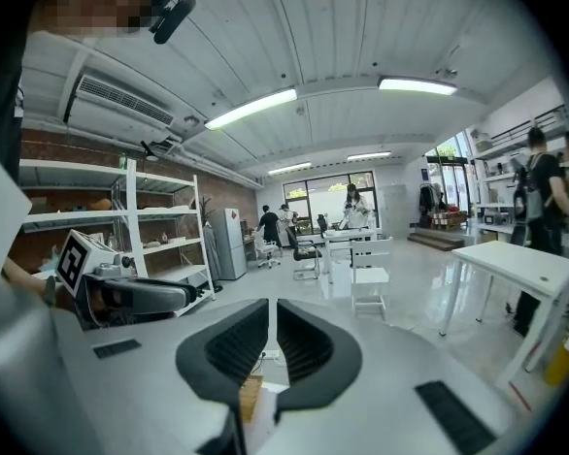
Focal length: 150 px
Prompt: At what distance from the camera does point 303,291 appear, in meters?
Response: The camera is 2.134 meters from point 303,291.

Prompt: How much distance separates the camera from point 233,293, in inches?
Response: Maybe 89.2 inches.

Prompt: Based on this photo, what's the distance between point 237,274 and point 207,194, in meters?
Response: 1.940 meters or so.

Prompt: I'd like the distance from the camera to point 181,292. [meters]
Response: It's about 0.129 meters away.

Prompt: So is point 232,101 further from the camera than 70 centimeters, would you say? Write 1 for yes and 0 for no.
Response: 1

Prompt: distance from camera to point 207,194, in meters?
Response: Its depth is about 3.083 meters.

